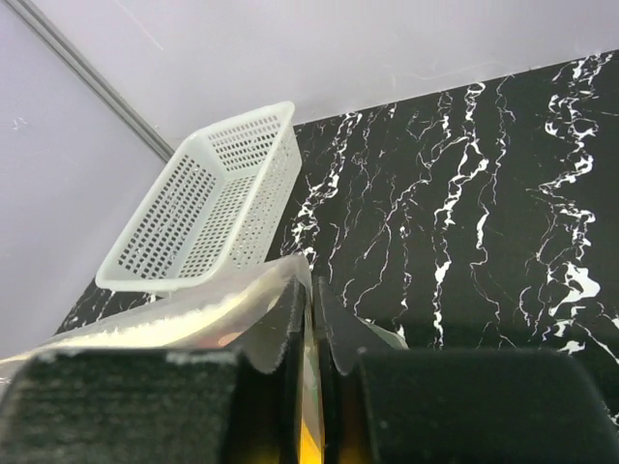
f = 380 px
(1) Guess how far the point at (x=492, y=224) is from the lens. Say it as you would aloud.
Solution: four hundred eighteen millimetres
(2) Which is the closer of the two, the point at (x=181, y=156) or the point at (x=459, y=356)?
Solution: the point at (x=459, y=356)
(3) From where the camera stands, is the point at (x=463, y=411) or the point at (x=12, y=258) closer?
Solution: the point at (x=463, y=411)
